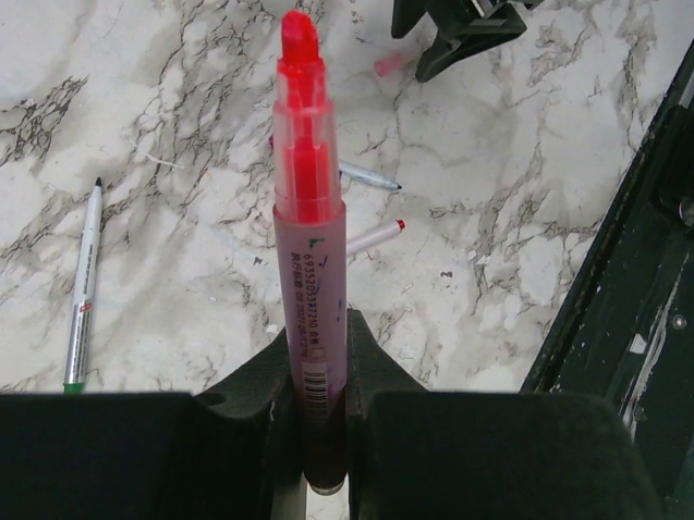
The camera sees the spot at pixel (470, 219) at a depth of 328 mm.
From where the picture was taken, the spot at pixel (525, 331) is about 321 mm away.
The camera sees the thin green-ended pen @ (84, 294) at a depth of 257 mm.
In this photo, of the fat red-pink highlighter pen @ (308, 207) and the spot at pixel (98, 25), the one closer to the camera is the fat red-pink highlighter pen @ (308, 207).
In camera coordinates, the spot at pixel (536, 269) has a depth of 332 mm.
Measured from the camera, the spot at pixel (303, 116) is 57 mm away.
